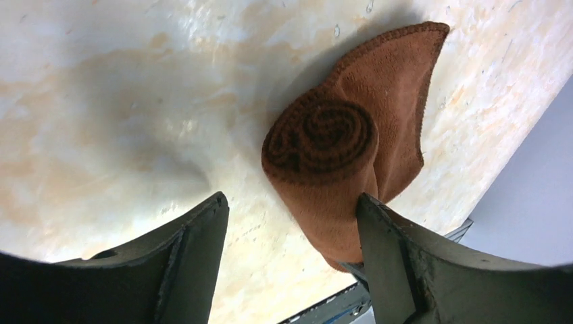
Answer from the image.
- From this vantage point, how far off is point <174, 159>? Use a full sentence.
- The z-distance from the camera to point <174, 159> is 5.3 inches.
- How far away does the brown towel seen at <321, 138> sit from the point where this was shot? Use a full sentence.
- The distance between the lens and the brown towel seen at <321, 138> is 5.6 inches.
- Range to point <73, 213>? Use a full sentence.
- Relative to the camera, point <73, 213> sits at a depth of 4.7 inches.
